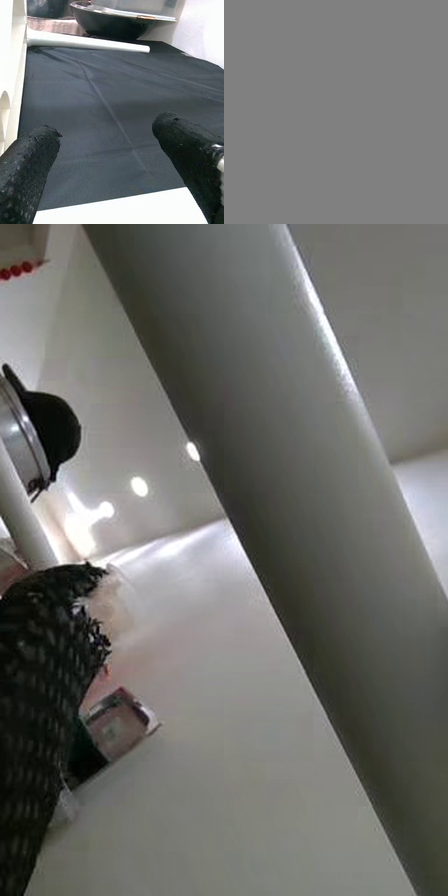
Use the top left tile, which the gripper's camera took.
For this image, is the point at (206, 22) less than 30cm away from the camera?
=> No
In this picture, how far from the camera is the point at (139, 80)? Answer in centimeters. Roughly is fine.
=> It's about 41cm away.
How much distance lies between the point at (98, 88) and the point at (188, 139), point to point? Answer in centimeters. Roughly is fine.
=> The distance is about 29cm.
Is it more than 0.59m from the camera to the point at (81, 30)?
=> Yes
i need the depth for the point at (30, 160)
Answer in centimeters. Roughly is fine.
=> 7cm.
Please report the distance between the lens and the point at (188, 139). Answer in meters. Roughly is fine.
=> The camera is 0.08m from the point at (188, 139).
